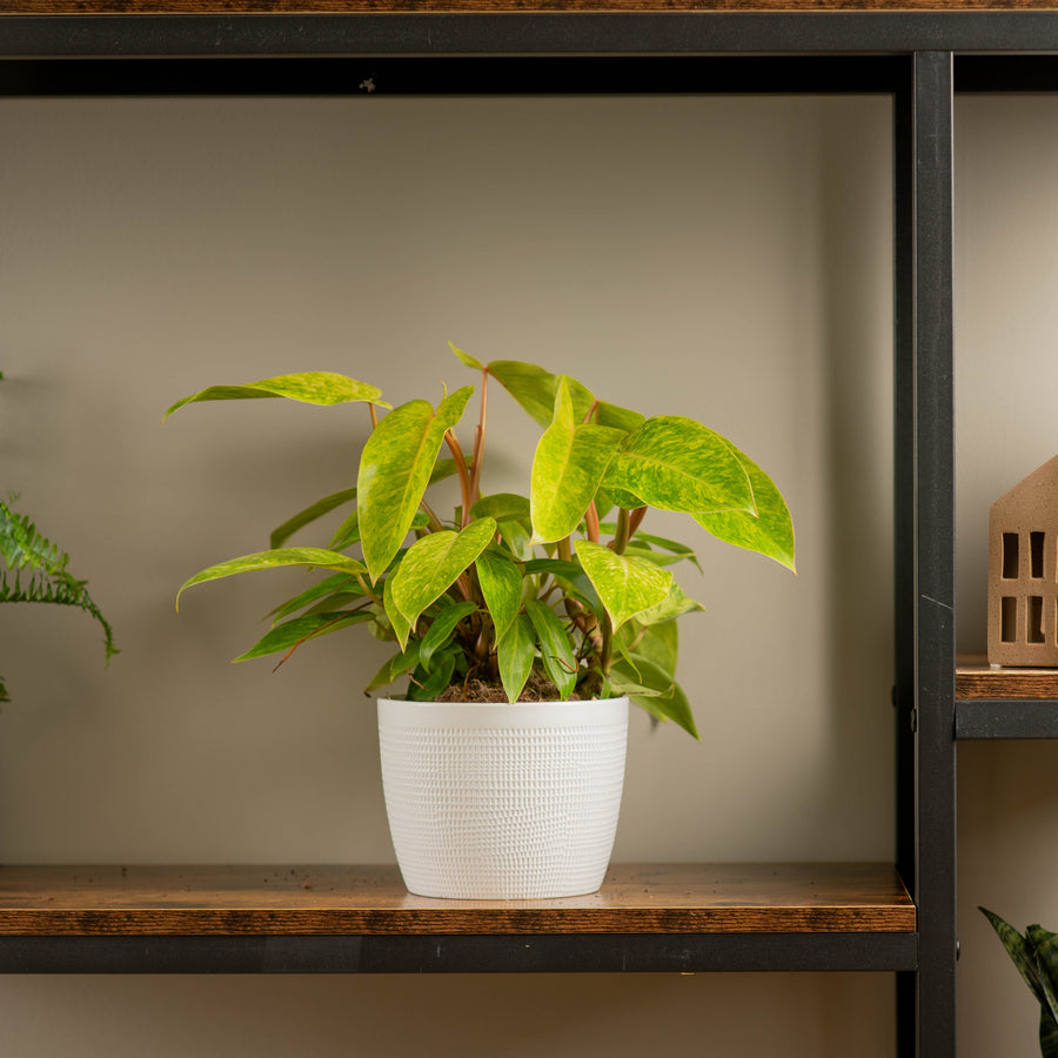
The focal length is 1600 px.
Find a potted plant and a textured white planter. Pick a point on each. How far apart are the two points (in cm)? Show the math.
Potted plant: at (509, 609), depth ≈ 101.1 cm
Textured white planter: at (503, 795), depth ≈ 103.5 cm
Offset in the image plane ≈ 12.2 cm
Depth offset = 103.5 - 101.1 = 2.4 cm
Straight-line distance = √(offset in the image plane² + depth offset²) = √(12.2² + 2.4²) = 12.4 cm
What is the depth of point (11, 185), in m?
1.245
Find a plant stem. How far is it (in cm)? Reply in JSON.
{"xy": [480, 439], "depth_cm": 112.9}
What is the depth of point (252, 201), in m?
1.247
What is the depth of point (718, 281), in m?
1.243
